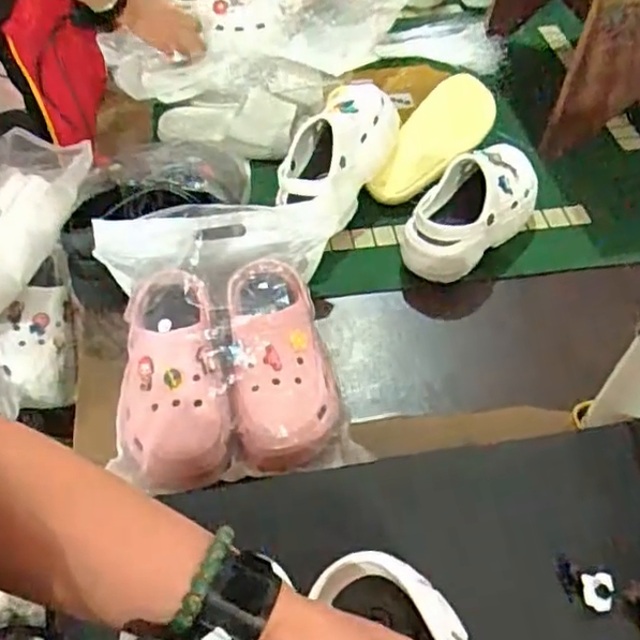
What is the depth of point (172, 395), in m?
0.678
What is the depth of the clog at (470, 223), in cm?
90.0
